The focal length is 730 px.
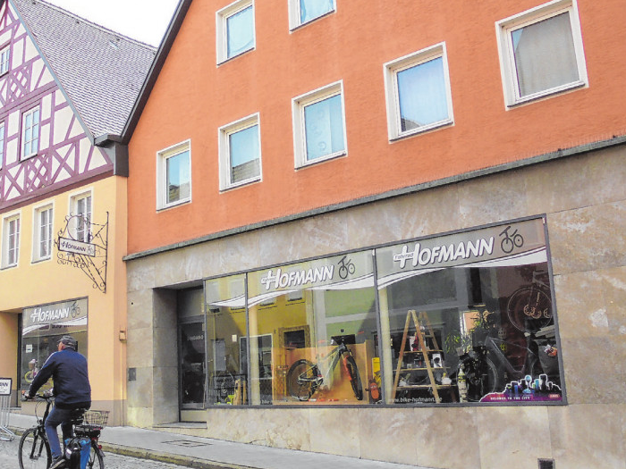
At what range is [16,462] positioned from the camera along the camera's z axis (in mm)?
10504

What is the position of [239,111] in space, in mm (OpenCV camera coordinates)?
(-1504, -2505, 14754)

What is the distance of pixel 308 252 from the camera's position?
12765 millimetres

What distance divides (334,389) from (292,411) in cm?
95

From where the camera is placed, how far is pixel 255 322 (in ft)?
44.6

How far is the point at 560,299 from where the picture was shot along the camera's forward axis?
9828 millimetres

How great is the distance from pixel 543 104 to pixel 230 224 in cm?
634

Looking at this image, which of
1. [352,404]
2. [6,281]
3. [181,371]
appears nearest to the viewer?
[352,404]

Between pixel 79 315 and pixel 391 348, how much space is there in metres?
8.49

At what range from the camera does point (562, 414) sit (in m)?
9.58

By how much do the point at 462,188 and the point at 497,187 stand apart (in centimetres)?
53

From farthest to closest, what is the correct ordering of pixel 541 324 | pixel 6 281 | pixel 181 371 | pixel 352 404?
pixel 6 281 → pixel 181 371 → pixel 352 404 → pixel 541 324

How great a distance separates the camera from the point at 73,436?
809 cm

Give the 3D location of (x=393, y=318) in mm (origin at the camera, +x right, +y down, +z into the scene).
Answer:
(1235, 1314, 11545)

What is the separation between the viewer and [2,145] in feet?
67.1

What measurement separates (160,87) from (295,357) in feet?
24.3

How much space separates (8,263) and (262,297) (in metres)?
9.54

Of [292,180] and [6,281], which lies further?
[6,281]

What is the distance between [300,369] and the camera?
12.8 meters

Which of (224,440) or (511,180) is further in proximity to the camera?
(224,440)

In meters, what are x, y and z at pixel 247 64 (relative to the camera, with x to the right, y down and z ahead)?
(-1.34, -3.45, 14.78)

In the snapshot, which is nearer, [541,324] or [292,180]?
[541,324]

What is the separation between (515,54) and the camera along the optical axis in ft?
36.4
